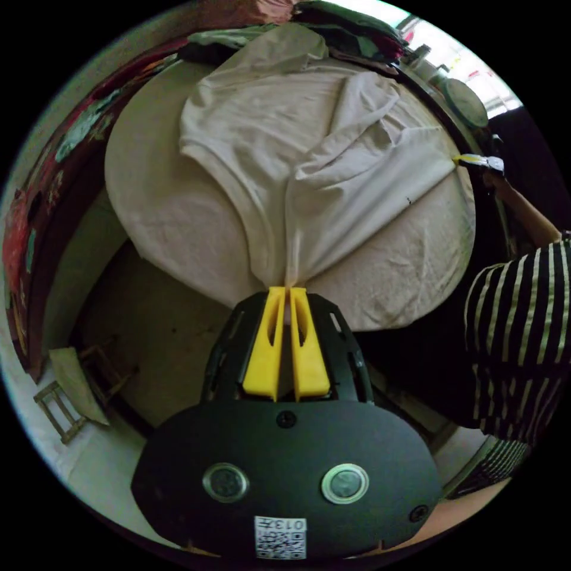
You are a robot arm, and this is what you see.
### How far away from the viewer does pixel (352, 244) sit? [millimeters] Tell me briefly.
Looks like 175 mm.

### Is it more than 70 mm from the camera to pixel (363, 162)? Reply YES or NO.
YES

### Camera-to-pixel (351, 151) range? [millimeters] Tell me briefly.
161 mm or so.

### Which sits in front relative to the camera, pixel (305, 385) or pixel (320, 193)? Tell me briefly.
Should be pixel (305, 385).

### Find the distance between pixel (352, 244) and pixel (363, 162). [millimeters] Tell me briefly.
117 mm or so.

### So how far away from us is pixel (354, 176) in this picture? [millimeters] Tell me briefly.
Looks like 171 mm.

